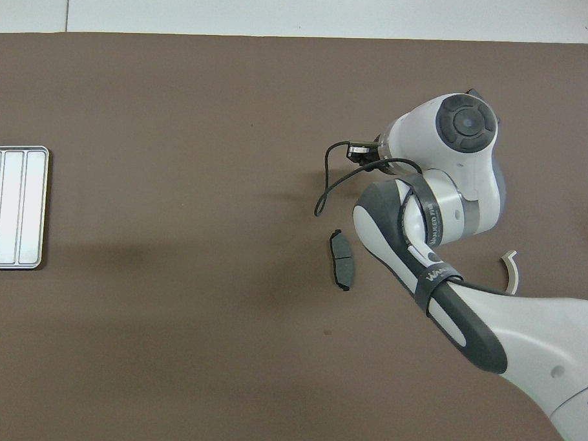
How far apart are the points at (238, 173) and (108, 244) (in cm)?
29.0
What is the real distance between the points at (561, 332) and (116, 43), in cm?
89.3
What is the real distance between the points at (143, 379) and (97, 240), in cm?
27.8
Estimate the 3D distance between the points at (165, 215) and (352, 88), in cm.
46.5
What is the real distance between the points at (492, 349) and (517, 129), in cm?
65.2
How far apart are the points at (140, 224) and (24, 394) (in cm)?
37.6
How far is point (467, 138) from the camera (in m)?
0.50
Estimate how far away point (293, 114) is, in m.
0.91
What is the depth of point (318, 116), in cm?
90.5
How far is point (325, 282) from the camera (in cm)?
86.2
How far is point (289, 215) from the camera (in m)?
0.88
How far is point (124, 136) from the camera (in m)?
0.90
